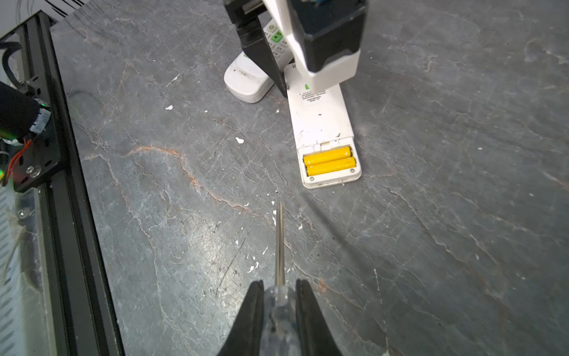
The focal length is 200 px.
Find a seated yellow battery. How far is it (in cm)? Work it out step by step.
Pixel: (344, 163)
Endpoints: (307, 171), (355, 161)
Size in pixels = √((355 − 307)² + (171 − 161)²) = 49 px
True size ≈ 4.4 cm
Distance from the camera = focal length × true size ÷ size in pixels = 200 × 4.4 ÷ 49 = 18.0 cm
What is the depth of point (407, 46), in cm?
22.3
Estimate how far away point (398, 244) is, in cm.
16.5
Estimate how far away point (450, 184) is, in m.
0.171
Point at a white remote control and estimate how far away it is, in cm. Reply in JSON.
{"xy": [249, 83], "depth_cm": 22.8}
